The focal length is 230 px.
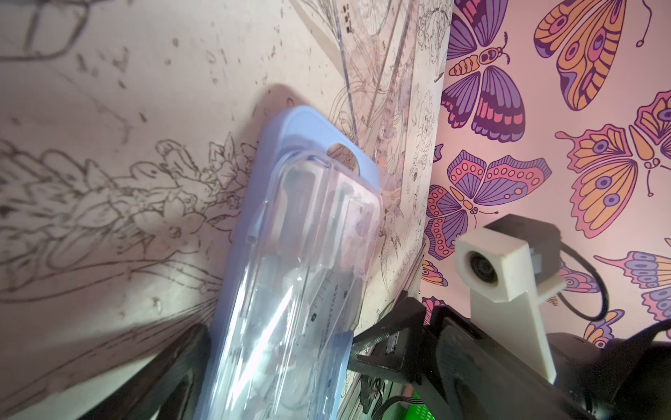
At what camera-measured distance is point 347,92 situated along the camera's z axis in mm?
165

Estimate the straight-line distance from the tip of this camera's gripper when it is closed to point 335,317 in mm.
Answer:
59

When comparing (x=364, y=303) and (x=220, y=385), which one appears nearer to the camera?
(x=220, y=385)

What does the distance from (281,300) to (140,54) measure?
3.99 inches

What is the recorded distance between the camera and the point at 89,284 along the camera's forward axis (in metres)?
0.065

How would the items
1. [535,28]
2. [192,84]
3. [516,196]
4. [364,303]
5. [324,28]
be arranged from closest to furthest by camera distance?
[192,84] < [324,28] < [364,303] < [535,28] < [516,196]

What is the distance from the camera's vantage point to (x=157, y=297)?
0.265 ft

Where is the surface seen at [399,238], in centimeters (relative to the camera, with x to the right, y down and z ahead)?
(11.8, 4.8, 37.3)

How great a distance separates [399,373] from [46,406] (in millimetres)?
205

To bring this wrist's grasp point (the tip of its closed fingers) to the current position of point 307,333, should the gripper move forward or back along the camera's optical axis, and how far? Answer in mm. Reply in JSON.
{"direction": "forward", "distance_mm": 38}

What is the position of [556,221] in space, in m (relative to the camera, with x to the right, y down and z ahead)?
(0.478, 0.030, 0.485)

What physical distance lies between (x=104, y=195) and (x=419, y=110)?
0.371m

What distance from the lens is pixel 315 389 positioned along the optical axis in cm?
14.7

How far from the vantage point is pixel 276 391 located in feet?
0.399

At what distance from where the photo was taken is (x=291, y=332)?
123 mm

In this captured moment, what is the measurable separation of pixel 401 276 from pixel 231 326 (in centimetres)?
39.4

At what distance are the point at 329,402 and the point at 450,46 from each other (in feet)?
1.990

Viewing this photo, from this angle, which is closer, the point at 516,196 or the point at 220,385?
the point at 220,385

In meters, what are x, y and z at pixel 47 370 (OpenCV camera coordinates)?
(-0.072, 0.040, 0.061)

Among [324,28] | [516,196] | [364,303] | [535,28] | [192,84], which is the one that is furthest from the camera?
[516,196]

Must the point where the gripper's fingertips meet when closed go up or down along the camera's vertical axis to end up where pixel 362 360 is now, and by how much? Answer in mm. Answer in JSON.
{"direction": "down", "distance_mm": 62}

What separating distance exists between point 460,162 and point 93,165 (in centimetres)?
61.6

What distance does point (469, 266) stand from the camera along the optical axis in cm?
14.9

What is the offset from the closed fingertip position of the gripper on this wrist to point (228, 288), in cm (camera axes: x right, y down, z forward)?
(-4.0, -1.8, 0.4)

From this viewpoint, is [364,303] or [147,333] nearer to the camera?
[147,333]

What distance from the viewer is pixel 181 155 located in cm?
8.0

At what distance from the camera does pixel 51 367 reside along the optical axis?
0.201ft
